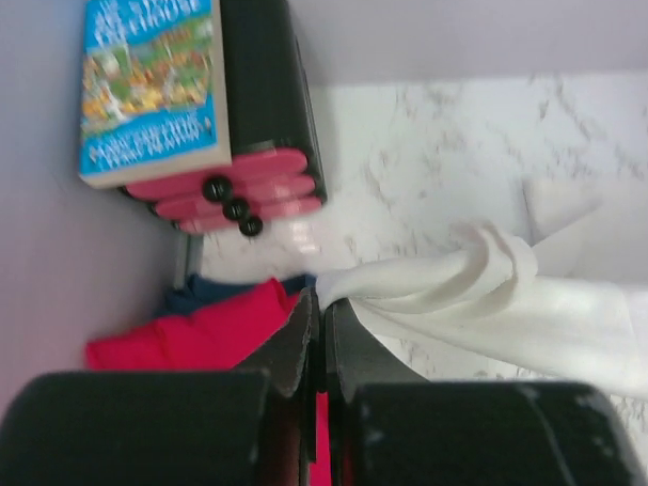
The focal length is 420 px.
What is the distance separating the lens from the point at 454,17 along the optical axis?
0.474 metres

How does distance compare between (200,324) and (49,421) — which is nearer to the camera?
(49,421)

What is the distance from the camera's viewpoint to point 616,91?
1.806 ft

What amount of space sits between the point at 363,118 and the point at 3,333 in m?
0.466

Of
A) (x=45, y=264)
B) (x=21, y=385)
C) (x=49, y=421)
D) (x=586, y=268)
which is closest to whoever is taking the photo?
(x=49, y=421)

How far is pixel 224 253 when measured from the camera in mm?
551

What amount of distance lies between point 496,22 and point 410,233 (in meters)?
0.266

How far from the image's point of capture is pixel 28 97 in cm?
33.7

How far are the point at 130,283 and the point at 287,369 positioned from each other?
1.475ft

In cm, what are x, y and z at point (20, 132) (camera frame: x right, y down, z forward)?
(-23.9, -8.7, 32.9)

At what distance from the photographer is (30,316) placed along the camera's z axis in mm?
334

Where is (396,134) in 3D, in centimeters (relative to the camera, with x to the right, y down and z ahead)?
(9.9, -14.8, 56.9)

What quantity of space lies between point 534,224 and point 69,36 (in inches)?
21.30

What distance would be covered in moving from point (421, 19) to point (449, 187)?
0.665 ft

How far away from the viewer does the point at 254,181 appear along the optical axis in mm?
430

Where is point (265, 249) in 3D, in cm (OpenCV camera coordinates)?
(-7.6, 0.8, 54.7)

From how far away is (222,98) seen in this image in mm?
374

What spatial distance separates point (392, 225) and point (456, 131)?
0.520 feet

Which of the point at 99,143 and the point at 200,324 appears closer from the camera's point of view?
the point at 99,143

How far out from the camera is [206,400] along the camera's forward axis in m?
0.033

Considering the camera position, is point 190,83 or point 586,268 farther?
point 586,268

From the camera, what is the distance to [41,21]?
1.158 feet

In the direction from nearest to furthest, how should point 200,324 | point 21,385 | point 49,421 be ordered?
point 49,421
point 21,385
point 200,324
